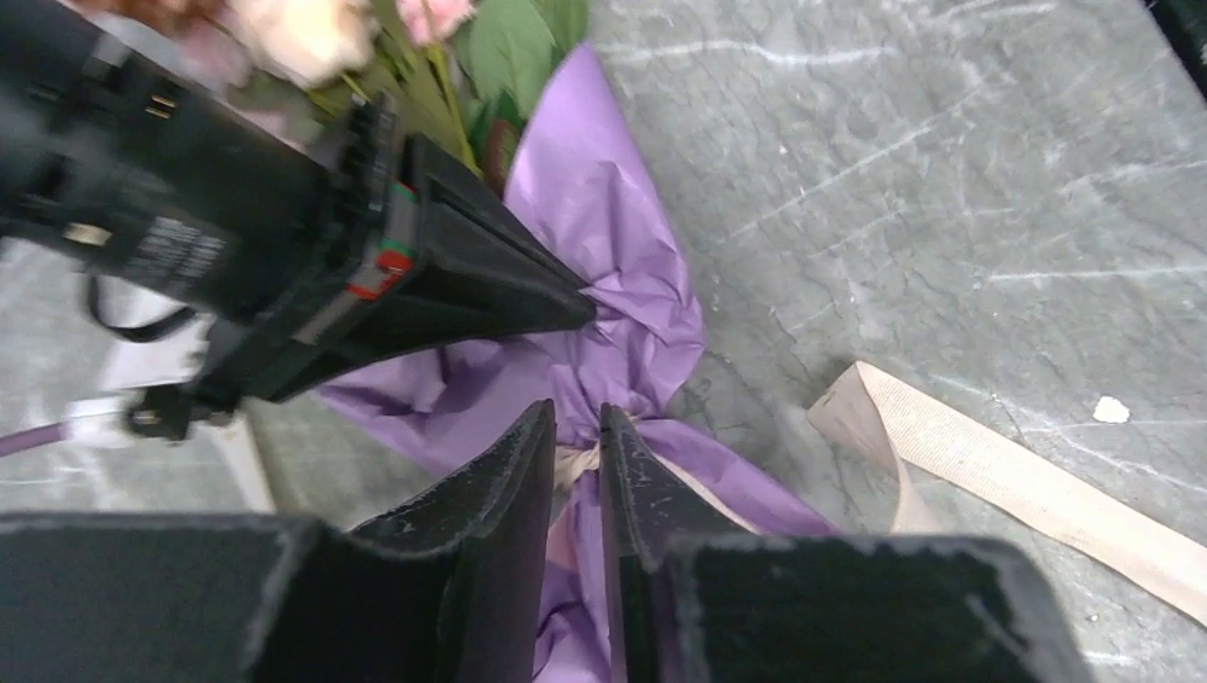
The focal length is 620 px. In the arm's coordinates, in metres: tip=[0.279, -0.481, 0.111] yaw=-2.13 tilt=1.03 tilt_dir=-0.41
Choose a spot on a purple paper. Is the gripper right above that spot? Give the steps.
Purple paper: at (433, 401)
Spot straight below the gripper: (646, 418)
Gap right in the image ≈ -0.076 m
Gap up in the image ≈ 0.005 m
Image right, in the arm's axes = (cos(yaw), sin(yaw)) = (cos(-2.13), sin(-2.13)) = (-0.531, -0.848)
Image up, in the arm's axes = (-sin(yaw), cos(yaw)) = (0.848, -0.531)
Move = gap right * image right + gap up * image up = -0.076 * (-0.531, -0.848) + 0.005 * (0.848, -0.531) = (0.045, 0.062) m
New position = tip + move = (0.279, -0.481) + (0.045, 0.062) = (0.324, -0.419) m
Length of the move = sqrt(0.045^2 + 0.062^2) = 0.077 m
Lined up (within 0.02 m)? 0.077 >= 0.02, so no
